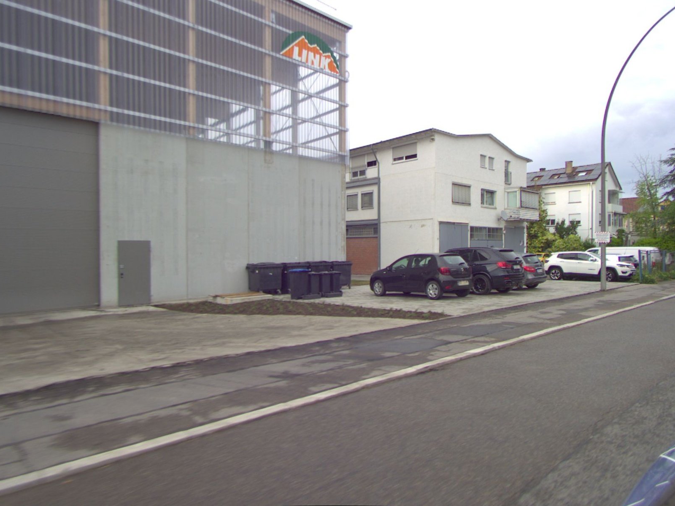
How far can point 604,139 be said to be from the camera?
52.4ft

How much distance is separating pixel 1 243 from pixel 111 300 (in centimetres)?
342

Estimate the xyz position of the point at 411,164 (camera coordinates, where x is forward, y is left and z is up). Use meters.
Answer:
(29.63, -5.30, 6.04)

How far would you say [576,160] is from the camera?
55.1 metres

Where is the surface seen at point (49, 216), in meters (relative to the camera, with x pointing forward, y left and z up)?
(13.15, 9.06, 1.12)

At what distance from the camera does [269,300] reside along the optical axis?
15.0 metres

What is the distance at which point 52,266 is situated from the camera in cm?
1323

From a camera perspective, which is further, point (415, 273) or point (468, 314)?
point (415, 273)

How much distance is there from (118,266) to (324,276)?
711 centimetres

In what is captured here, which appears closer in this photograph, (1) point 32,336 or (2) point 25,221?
(1) point 32,336

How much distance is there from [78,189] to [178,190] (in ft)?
10.4

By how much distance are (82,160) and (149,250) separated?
3526mm

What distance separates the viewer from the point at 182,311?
13707 millimetres

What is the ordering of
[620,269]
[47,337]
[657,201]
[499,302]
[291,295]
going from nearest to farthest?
[47,337] < [499,302] < [291,295] < [620,269] < [657,201]

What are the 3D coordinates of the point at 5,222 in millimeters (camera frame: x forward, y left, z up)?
(12460, 9878, 878)

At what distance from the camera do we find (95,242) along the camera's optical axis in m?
14.0

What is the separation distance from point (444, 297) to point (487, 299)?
1.39 meters

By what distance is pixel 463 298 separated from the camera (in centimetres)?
1321

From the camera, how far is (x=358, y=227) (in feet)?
112

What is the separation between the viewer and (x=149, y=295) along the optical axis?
583 inches

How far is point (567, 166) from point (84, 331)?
5974cm

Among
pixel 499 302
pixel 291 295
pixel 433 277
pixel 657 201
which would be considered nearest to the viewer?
pixel 499 302

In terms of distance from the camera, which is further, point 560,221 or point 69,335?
point 560,221
